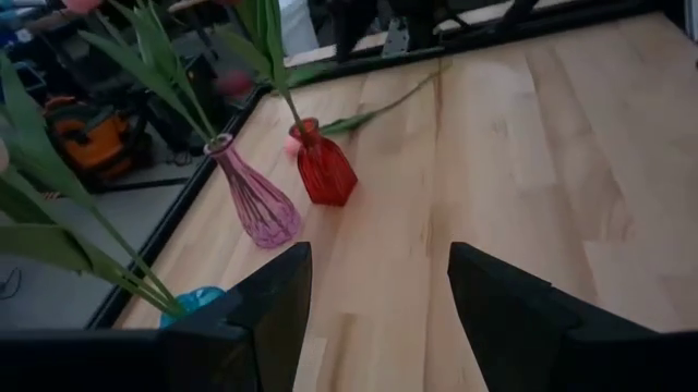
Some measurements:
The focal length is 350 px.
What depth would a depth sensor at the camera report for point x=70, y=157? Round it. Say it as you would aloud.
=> two hundred thirty-six centimetres
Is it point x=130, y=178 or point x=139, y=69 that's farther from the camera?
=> point x=130, y=178
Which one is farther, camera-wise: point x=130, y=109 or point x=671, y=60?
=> point x=130, y=109
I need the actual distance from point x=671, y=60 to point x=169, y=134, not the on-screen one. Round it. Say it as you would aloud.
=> two hundred fifty-nine centimetres
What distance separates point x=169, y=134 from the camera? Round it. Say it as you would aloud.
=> two hundred forty-two centimetres
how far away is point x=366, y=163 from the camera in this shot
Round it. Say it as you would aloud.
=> fifty-one centimetres
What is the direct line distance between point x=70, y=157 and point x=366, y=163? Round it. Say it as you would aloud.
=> two hundred sixty-eight centimetres
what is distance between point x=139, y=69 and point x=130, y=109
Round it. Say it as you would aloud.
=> two hundred sixty-four centimetres
